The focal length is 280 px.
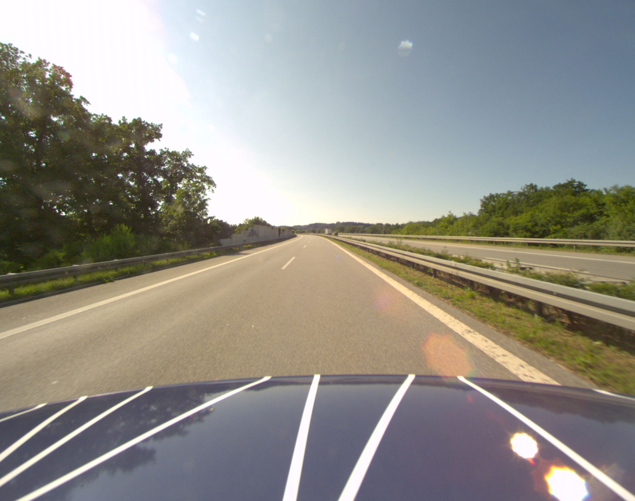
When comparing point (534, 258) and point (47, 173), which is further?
point (47, 173)

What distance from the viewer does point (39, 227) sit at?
2929cm

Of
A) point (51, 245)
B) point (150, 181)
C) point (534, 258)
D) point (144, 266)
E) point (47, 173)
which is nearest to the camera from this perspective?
point (144, 266)

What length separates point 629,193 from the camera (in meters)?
18.8

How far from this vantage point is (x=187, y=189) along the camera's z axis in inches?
1077

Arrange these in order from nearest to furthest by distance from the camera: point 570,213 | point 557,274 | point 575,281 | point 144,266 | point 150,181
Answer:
point 575,281, point 557,274, point 144,266, point 570,213, point 150,181

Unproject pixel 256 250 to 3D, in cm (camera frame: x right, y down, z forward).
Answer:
(-640, -7, 2904)

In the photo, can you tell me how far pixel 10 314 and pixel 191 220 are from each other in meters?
21.0

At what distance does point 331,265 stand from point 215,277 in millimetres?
5338

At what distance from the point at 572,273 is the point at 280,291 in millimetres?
11138

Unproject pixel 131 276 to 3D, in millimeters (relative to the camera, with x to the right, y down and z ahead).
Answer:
(-7651, 1059, 11550)

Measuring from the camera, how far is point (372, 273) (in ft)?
35.4

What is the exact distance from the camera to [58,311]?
266 inches

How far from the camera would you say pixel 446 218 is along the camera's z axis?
152 ft

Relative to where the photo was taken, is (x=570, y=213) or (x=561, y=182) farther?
(x=561, y=182)

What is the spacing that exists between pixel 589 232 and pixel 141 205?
53678mm

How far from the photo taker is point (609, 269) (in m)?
11.4

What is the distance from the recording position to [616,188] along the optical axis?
1942cm

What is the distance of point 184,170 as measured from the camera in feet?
168

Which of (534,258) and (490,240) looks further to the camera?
(490,240)

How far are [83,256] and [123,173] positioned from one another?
42677mm

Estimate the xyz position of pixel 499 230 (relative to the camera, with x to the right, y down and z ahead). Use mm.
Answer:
(19261, -2206, 29658)

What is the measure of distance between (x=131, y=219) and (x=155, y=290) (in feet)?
126
